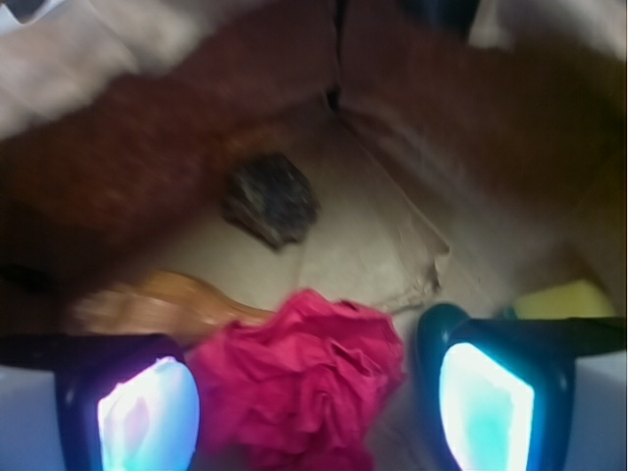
Question: Find the distance between the yellow sponge and the camera. (in metres) Number only.
Answer: 0.106

Question: For this image, determine the depth of point (x=342, y=140). (in metres) Number only.
Answer: 0.148

